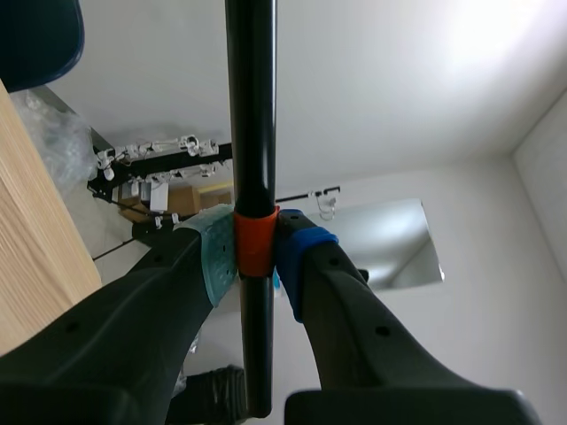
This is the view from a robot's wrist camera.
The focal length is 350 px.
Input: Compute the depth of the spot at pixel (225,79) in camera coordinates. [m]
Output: 1.497
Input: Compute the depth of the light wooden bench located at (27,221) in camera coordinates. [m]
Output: 0.427
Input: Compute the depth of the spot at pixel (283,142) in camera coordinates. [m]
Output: 1.968
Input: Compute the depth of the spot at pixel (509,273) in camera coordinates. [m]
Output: 2.111
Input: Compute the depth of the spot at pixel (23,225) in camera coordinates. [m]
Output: 0.420
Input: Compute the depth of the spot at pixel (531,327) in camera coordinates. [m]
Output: 2.005
